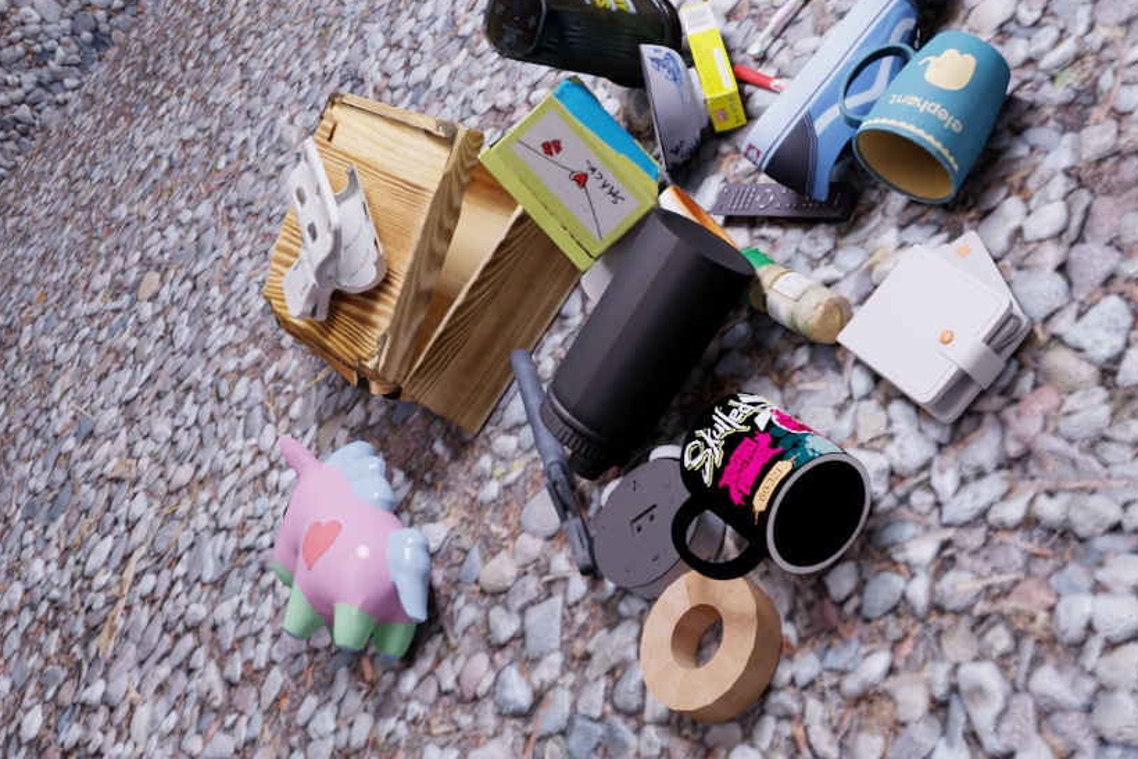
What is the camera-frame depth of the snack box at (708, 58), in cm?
114.7
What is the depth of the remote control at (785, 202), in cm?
100.9
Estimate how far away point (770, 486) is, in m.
0.78
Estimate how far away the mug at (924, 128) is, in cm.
90.6
